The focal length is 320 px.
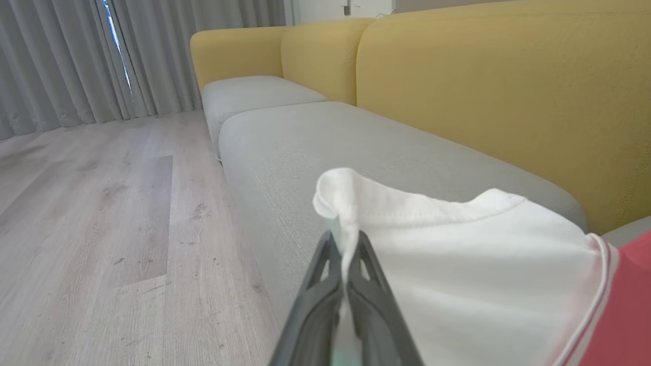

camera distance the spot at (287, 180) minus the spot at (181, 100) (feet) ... -8
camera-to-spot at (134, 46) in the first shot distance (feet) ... 9
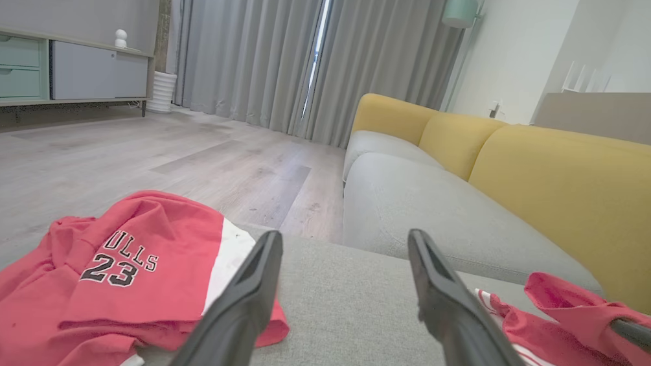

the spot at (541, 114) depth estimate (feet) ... 6
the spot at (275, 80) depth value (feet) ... 12
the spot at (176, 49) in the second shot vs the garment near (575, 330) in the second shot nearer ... garment near (575, 330) in the second shot
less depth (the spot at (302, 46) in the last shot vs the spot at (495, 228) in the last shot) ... spot at (495, 228) in the last shot
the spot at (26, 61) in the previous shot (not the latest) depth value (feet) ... 9
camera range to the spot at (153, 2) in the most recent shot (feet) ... 10
